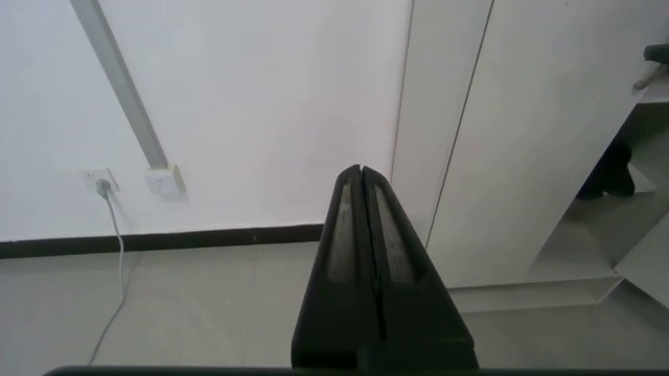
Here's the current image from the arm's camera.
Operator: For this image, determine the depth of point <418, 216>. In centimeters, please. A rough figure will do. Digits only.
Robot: 71
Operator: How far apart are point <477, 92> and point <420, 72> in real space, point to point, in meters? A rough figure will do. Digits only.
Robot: 0.19
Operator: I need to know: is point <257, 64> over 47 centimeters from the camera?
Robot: yes
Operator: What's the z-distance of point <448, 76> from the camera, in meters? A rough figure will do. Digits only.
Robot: 0.51
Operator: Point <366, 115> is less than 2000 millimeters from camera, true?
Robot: yes
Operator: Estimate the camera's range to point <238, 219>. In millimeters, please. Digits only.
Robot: 1007
